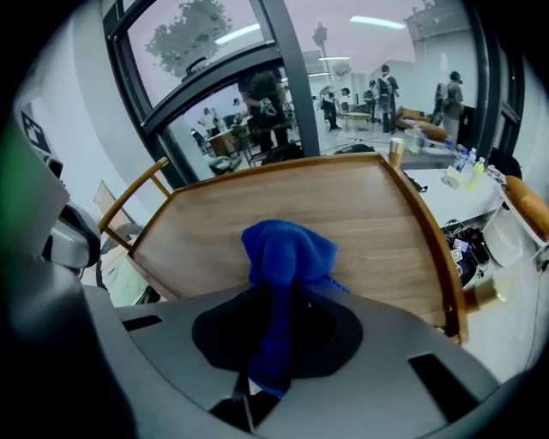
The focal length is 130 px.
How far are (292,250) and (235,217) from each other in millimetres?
145

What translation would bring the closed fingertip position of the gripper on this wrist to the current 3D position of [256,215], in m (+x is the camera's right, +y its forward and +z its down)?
(-0.030, 0.093, -0.057)

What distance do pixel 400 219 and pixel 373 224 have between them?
35 millimetres

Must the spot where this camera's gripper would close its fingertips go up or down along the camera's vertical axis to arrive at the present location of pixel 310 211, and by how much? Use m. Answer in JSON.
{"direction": "up", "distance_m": 0.063}

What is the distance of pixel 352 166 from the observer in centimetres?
20.9

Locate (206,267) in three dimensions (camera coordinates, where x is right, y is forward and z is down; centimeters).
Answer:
(-10.2, 15.9, 6.9)

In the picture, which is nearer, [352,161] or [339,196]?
[339,196]

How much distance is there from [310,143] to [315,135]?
0.043 m

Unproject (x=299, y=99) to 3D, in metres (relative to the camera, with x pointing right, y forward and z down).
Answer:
(0.078, 0.408, -0.474)

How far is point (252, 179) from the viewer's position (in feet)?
0.926

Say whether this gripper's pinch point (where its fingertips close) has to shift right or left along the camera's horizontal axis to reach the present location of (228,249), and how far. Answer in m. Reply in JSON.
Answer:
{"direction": "left", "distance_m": 0.064}

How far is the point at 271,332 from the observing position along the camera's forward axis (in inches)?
3.63

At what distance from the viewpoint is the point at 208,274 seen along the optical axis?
0.151 meters

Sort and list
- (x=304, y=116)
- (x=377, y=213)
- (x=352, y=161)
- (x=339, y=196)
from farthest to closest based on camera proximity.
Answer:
(x=304, y=116) → (x=352, y=161) → (x=339, y=196) → (x=377, y=213)

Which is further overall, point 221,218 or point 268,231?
point 221,218

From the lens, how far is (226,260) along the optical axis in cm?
15.9

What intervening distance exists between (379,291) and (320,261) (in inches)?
2.33

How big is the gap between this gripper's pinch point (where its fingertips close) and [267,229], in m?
0.044

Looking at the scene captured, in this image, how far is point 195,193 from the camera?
1.145ft

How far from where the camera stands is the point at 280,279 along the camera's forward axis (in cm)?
9.5

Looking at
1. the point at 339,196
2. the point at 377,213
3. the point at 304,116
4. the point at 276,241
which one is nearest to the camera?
the point at 276,241

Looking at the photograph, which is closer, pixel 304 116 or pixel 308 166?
pixel 308 166

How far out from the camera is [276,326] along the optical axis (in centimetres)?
9.3

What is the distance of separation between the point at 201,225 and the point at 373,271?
27.6 cm

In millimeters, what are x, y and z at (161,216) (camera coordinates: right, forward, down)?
(-391, 341, -7)

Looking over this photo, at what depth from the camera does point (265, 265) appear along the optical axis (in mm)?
99

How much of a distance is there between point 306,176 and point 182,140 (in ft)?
3.717
